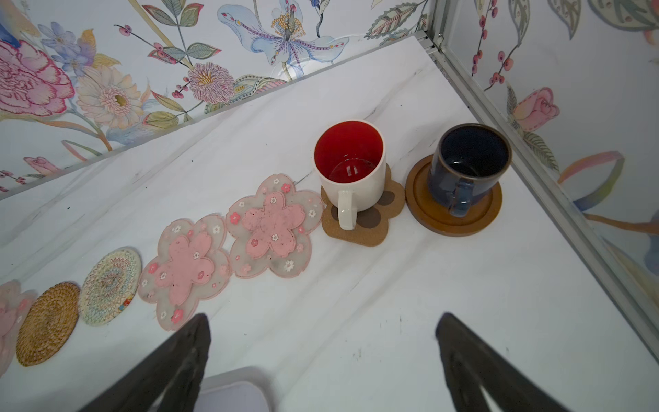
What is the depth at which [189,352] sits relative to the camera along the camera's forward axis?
8.1 cm

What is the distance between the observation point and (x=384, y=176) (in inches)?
10.83

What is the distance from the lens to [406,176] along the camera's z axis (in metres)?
0.325

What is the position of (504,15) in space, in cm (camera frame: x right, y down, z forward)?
(26.3, -23.9, 32.8)

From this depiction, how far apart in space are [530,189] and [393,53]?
31.4cm

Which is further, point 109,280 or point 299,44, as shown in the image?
point 299,44

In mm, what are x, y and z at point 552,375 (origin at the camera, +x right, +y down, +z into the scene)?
(212, 155, 211)

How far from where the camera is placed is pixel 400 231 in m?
0.296

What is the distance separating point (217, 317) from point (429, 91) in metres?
0.448

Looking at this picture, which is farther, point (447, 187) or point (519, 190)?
point (519, 190)

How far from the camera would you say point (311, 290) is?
0.291 meters

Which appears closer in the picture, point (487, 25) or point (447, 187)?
point (447, 187)

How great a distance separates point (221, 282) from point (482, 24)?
54.7 cm

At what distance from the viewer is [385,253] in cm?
28.9

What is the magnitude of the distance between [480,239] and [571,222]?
14.1 centimetres

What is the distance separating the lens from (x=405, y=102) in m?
0.379

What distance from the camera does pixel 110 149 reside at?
54.3cm

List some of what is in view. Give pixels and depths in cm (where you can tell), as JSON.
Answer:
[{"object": "small navy mug", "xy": [467, 167]}, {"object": "brown paw coaster", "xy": [371, 228], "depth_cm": 29.9}, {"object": "brown disc", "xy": [451, 220]}]
